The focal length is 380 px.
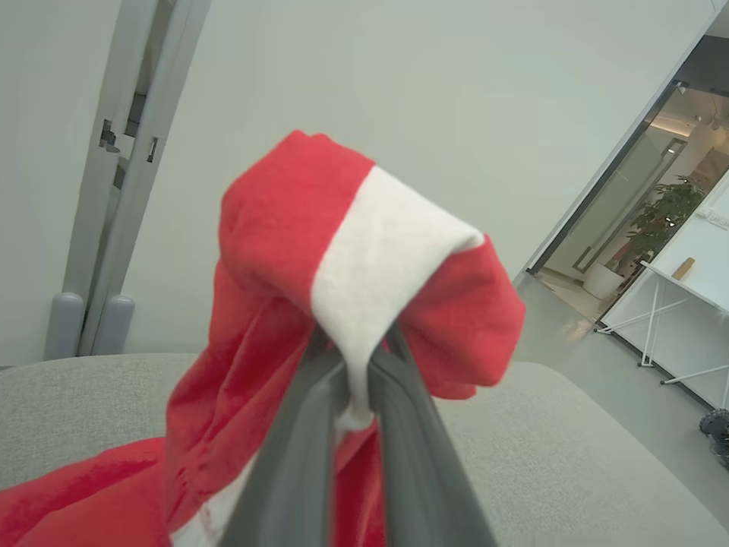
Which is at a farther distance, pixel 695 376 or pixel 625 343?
pixel 625 343

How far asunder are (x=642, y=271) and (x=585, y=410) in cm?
303.5

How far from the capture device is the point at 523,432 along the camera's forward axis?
0.62m

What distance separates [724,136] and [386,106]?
171.50 inches

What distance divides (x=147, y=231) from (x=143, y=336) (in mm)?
215

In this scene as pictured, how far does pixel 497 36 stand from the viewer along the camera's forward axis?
0.62 m

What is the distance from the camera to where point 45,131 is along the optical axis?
41.3 cm

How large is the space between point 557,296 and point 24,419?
13.720 ft

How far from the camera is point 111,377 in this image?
320 millimetres

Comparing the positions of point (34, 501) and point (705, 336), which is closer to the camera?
point (34, 501)

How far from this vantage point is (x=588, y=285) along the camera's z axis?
4.31 meters

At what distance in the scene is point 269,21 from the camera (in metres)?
0.46

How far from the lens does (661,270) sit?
9.973ft

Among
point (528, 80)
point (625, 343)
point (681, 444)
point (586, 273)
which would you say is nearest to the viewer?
point (528, 80)

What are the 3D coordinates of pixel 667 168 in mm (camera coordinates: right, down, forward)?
(2998, -1041, 3765)

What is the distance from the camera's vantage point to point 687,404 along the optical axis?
2774 millimetres

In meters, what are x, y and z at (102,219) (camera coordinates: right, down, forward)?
(-0.370, -0.077, 0.501)

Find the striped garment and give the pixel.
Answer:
(283,229)
